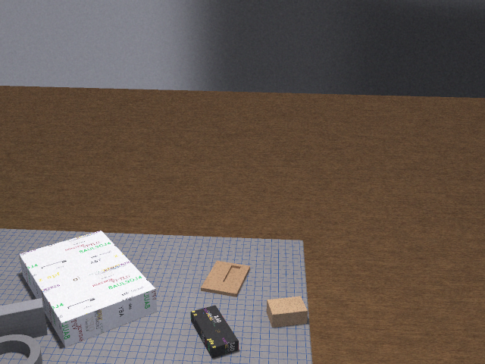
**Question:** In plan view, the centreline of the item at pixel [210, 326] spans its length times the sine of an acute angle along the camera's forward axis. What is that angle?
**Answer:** 66 degrees

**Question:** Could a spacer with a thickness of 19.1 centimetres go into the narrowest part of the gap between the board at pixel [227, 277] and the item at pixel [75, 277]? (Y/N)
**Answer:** N

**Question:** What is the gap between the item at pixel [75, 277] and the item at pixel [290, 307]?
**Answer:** 20.2 centimetres

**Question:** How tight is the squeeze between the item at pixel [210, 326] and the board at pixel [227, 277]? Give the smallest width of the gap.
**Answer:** 6.2 centimetres

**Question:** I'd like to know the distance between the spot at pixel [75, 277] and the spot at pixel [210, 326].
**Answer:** 27.7 centimetres

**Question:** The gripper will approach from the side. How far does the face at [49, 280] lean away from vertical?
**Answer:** 90 degrees

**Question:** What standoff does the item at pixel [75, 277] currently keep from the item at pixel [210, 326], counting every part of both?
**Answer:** 7.0 centimetres

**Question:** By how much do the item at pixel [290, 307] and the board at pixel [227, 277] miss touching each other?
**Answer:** 7.3 centimetres

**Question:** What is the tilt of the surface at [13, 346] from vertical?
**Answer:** 0 degrees

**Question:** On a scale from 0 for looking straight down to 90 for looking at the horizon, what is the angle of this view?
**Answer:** 65 degrees

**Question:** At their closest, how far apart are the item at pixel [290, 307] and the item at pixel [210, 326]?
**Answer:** 7.9 centimetres

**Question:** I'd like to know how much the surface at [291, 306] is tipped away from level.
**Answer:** 0 degrees

